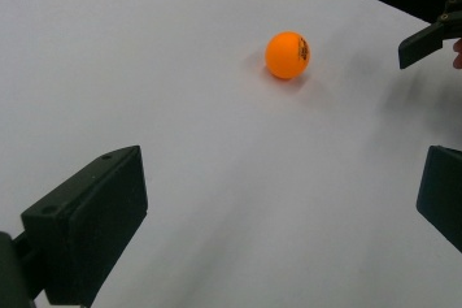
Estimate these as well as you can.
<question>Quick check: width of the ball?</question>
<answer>38 millimeters</answer>
